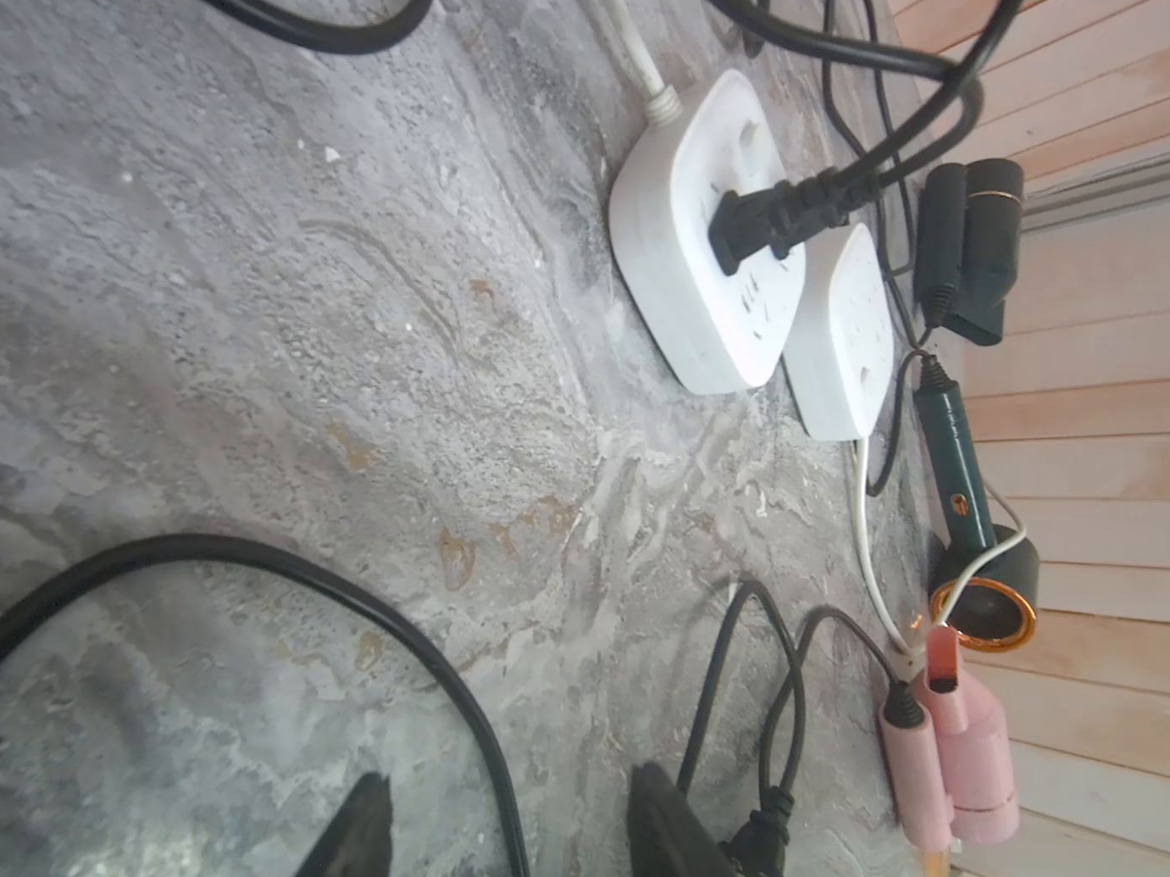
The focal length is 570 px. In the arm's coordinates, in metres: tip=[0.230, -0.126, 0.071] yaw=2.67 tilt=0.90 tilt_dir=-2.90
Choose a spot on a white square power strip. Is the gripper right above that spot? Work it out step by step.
White square power strip: pixel (715, 318)
Where the gripper would land: (350, 709)
Offset right in the image ~ 0.119 m
Offset up in the image ~ 0.106 m
Image right, in the arm's axes = (cos(yaw), sin(yaw)) = (cos(2.67), sin(2.67)) = (-0.891, 0.454)
Image up, in the arm's axes = (-sin(yaw), cos(yaw)) = (-0.454, -0.891)
Move = offset right * image right + offset up * image up = 0.119 * (-0.891, 0.454) + 0.106 * (-0.454, -0.891) = (-0.154, -0.040) m
Target = tip + move = (0.230, -0.126) + (-0.154, -0.040) = (0.076, -0.166) m
Distance to move = sqrt((-0.154)**2 + (-0.040)**2) = 0.159 m
Lined up (within 0.02 m)? 0.159 >= 0.02, so no
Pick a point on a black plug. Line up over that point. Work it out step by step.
Black plug: pixel (755, 851)
Where the gripper would land: (350, 709)
Offset right in the image ~ 0.188 m
Offset up in the image ~ -0.096 m
Image right, in the arm's axes = (cos(yaw), sin(yaw)) = (cos(2.67), sin(2.67)) = (-0.891, 0.454)
Image up, in the arm's axes = (-sin(yaw), cos(yaw)) = (-0.454, -0.891)
Move = offset right * image right + offset up * image up = 0.188 * (-0.891, 0.454) + (-0.096) * (-0.454, -0.891) = (-0.124, 0.171) m
Target = tip + move = (0.230, -0.126) + (-0.124, 0.171) = (0.106, 0.045) m
Distance to move = sqrt((-0.124)**2 + 0.171**2) = 0.211 m
Already lined up (within 0.02 m)? 0.211 >= 0.02, so no
